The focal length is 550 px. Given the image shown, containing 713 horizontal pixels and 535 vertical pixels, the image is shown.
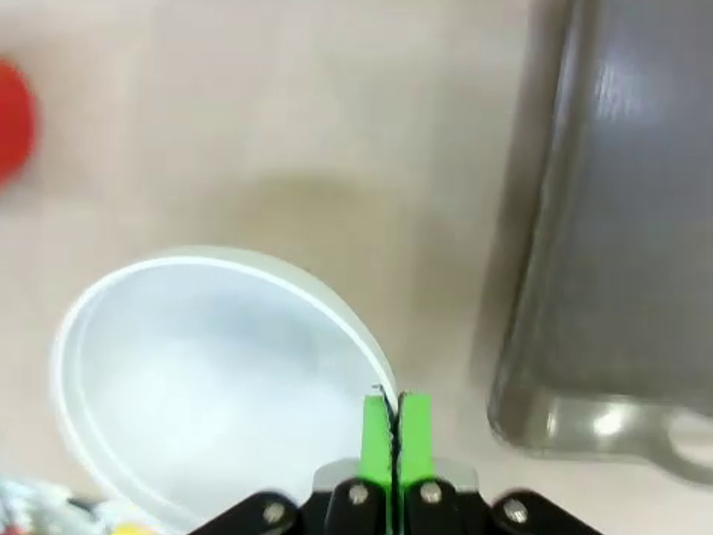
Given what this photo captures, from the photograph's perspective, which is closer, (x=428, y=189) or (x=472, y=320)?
(x=428, y=189)

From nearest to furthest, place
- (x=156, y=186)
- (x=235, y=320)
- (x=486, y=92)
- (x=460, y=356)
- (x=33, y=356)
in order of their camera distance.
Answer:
(x=235, y=320)
(x=486, y=92)
(x=156, y=186)
(x=460, y=356)
(x=33, y=356)

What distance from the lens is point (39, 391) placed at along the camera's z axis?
0.28 metres

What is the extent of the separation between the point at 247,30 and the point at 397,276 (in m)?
0.12

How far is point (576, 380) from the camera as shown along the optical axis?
9.44 inches

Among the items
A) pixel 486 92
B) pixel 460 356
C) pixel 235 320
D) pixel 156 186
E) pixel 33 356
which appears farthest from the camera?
pixel 33 356

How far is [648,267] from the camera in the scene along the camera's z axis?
211 mm

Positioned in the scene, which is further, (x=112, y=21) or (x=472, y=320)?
(x=472, y=320)

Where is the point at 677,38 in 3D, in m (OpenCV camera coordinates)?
(0.120, -0.088, 0.169)

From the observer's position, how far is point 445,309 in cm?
23.4

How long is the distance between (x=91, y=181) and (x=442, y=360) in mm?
180

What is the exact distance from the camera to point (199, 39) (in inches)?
7.67

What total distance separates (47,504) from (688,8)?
0.76 m

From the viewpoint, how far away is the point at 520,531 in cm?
9.2

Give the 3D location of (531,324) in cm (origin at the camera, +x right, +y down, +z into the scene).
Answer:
(7.5, 2.5, 22.7)

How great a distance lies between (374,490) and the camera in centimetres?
10.7

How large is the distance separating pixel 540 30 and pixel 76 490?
1.250ft

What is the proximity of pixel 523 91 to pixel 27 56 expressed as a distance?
0.21 meters

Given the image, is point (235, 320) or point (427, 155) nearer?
point (235, 320)

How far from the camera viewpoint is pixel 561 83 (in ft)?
0.53

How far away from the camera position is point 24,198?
23.2 centimetres

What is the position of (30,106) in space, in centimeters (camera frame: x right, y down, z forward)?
(-14.7, -7.2, 20.8)

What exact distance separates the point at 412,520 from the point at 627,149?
164 millimetres
